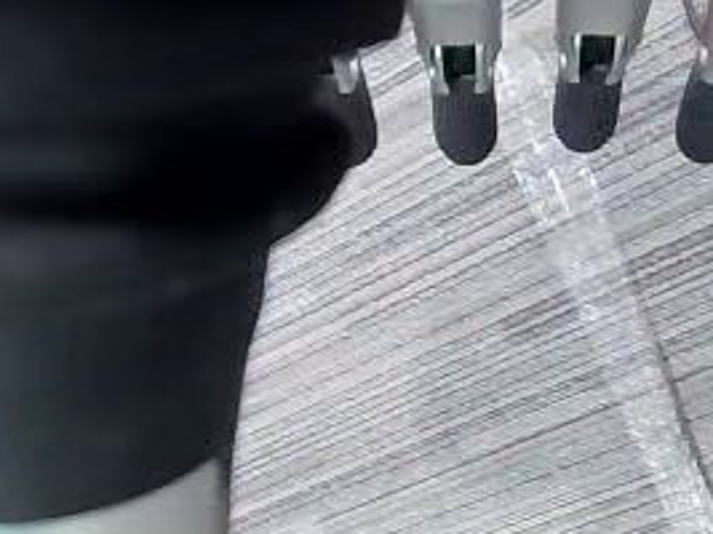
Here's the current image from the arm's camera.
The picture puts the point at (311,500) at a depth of 26.5 inches.
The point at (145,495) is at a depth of 2.4 inches.
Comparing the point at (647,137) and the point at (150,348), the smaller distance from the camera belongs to the point at (150,348).
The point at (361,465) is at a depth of 25.9 inches.
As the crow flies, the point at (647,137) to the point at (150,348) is 22.7 inches.
